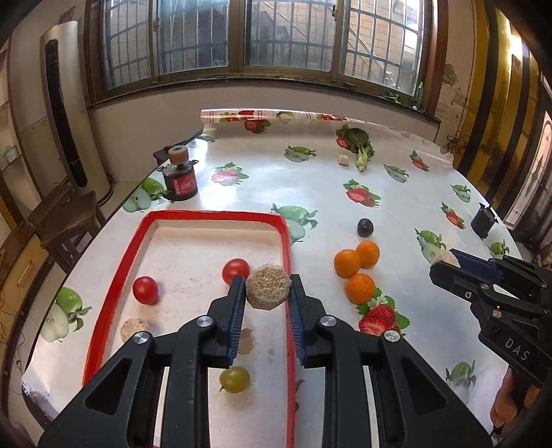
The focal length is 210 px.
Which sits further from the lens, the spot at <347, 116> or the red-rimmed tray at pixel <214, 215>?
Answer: spot at <347, 116>
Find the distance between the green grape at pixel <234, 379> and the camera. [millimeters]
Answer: 147
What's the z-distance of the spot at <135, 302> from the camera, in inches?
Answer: 8.4
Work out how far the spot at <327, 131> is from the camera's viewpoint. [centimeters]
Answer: 55.2
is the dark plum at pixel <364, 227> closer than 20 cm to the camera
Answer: No.
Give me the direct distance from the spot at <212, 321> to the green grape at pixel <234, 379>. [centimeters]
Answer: 11.7
